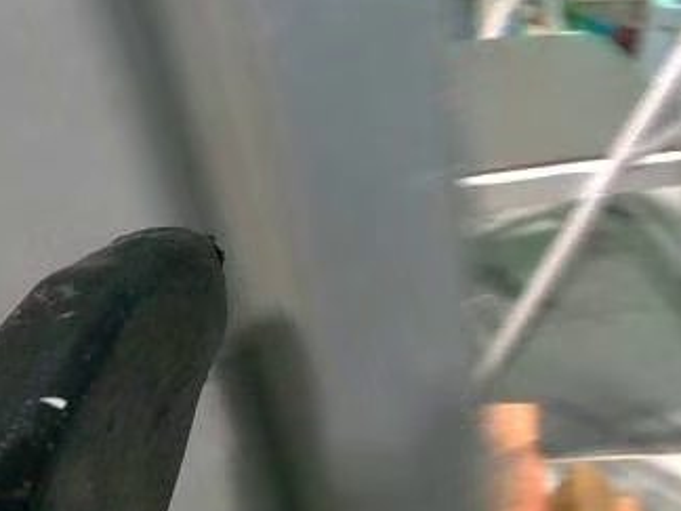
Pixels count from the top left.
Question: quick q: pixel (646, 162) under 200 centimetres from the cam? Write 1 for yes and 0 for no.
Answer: 1

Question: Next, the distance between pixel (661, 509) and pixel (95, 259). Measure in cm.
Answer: approx. 97.4 centimetres

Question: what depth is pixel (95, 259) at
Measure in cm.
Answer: approx. 8.7 centimetres

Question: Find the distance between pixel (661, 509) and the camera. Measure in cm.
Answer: approx. 93.6 centimetres

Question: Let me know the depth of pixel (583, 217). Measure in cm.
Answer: approx. 86.1 centimetres

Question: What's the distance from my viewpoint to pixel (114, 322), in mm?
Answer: approx. 75 millimetres

